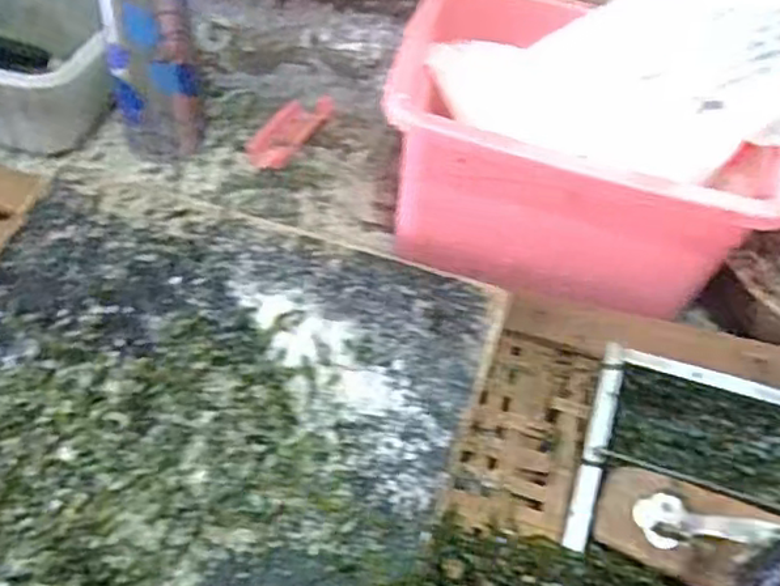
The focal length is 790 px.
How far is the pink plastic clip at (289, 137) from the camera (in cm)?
69.1
